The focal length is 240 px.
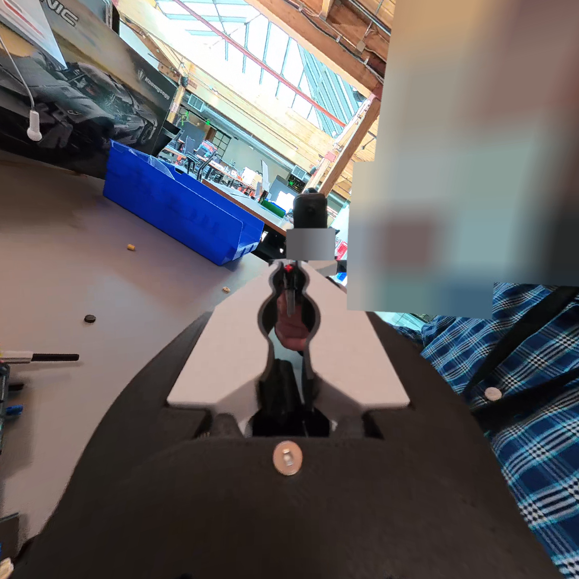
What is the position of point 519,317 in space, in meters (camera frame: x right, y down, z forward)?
(0.189, 0.023, 0.200)

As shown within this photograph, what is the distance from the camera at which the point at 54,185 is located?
1.305 ft

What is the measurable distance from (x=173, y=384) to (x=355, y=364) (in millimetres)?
53

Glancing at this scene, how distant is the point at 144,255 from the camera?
364 mm

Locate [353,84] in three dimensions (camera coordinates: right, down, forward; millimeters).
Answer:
(952, -3040, 3609)

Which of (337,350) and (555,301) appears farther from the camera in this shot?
(555,301)

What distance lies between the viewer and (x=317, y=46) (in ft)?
10.988

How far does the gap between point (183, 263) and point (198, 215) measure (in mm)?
105

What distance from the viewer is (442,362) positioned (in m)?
0.255

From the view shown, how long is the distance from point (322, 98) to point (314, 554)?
20.455 ft

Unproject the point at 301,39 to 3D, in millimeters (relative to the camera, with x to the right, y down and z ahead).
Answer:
(161, -3472, 3367)

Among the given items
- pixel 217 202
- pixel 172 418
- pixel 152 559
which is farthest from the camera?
pixel 217 202

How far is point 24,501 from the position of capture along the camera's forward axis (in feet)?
0.365

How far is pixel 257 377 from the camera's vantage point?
70 millimetres

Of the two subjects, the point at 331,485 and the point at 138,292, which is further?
the point at 138,292

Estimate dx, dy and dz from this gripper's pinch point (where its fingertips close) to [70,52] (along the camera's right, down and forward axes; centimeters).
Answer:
(-36.0, -37.5, 24.8)

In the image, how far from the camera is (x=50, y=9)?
35.9cm

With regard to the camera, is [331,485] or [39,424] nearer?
[331,485]

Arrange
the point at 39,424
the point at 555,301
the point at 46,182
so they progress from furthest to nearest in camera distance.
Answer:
the point at 46,182 > the point at 555,301 > the point at 39,424

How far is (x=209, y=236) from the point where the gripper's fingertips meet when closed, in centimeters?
36.7

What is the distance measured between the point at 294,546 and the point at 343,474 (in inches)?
0.54

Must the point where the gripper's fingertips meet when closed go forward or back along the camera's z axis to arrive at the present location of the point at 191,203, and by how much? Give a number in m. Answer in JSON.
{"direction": "forward", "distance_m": 0.302}

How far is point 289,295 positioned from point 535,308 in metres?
0.184

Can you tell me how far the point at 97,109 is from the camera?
0.473m

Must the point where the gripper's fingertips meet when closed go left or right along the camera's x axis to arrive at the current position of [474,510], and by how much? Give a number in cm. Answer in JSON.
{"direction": "right", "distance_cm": 3.2}

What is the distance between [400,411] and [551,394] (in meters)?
0.165

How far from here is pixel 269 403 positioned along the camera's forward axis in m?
0.232
